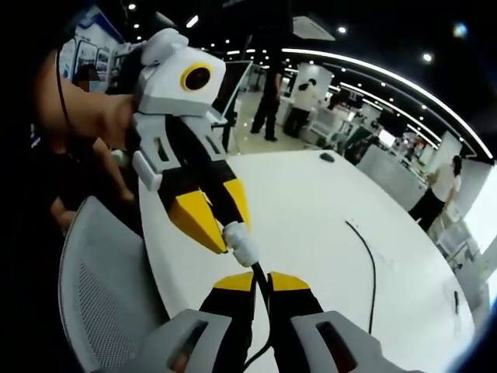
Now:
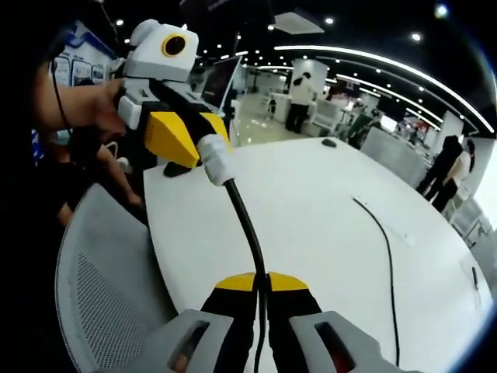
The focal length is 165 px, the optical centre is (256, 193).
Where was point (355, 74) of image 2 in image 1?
[359, 85]
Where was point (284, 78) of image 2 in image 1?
[287, 80]
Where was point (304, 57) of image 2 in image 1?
[311, 62]
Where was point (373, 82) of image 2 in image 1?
[376, 94]
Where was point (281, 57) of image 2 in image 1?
[287, 60]
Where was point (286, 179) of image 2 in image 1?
[283, 196]
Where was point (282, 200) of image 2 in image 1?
[277, 219]
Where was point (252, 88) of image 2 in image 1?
[254, 86]
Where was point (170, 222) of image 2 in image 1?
[166, 235]
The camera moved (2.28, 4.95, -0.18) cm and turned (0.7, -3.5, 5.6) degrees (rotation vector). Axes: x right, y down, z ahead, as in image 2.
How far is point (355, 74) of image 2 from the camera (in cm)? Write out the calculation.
In image 1: (359, 85)
Lens distortion: too large to triangulate
Depth by eye ≈ 393.7 cm
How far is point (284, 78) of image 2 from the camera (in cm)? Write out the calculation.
In image 1: (287, 80)
Lens distortion: too large to triangulate
Depth by eye ≈ 466.6 cm
